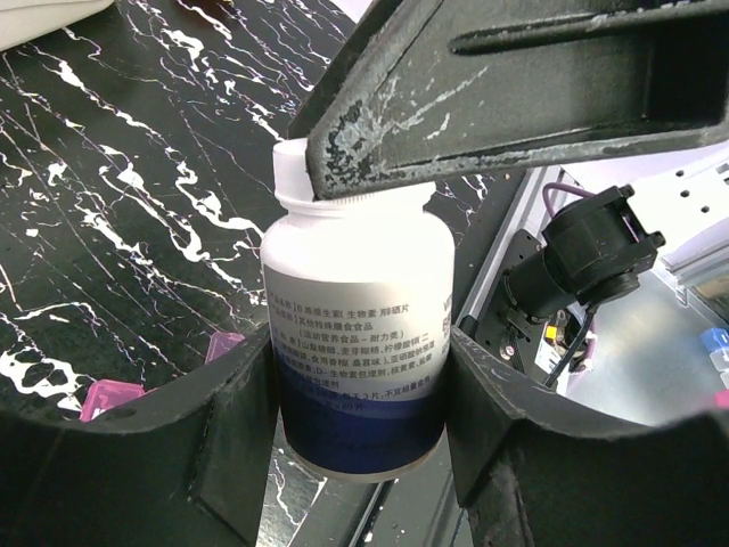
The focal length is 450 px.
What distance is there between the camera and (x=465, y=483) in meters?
0.109

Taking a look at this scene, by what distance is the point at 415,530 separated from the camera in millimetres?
311

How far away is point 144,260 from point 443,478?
10.87 inches

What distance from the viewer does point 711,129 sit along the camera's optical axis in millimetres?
80

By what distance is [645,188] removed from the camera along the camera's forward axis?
35.7cm

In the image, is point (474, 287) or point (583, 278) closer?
point (583, 278)

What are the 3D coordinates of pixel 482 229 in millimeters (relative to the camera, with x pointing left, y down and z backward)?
(-138, -57, -526)

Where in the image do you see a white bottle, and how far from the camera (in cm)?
(359,296), 9.5 cm

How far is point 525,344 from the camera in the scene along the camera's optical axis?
17.36 inches

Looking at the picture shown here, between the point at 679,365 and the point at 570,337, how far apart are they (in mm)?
200

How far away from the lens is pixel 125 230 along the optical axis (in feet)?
1.047

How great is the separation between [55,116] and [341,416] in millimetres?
362

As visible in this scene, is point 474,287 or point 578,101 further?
point 474,287

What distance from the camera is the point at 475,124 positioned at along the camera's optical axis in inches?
3.10

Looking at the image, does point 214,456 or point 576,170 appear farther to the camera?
point 576,170

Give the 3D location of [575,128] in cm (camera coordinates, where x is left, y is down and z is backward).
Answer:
(-4.0, -2.9, -8.4)

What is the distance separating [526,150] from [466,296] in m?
0.394

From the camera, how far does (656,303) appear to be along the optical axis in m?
0.629
